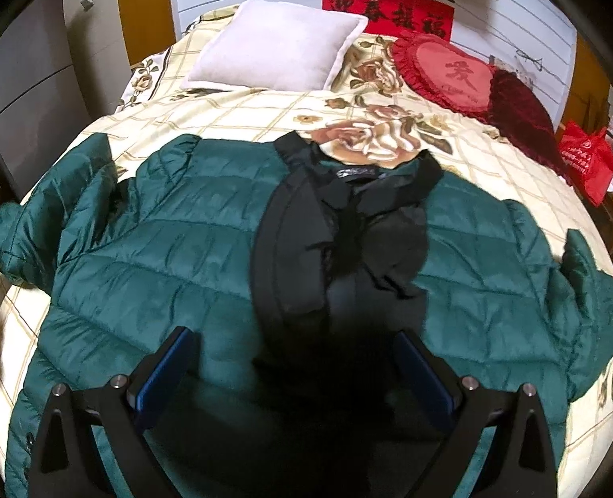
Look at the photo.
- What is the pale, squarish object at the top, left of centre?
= It's a pale pillow lying on the bed.
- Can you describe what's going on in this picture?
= A dark green quilted jacket with a black inner section is spread out on a bed with a flowered, checked cover. Two dark gripper arms reach in from the bottom, one on each side. A pale pillow and red cushions sit toward the back of the bed.
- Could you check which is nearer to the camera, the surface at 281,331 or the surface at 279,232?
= surface at 281,331
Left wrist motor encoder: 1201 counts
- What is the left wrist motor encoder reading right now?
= 1201 counts
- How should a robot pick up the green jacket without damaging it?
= Pinch a thick fold of the fabric gently and lift slowly, so the quilted shell doesn't snag or tear.
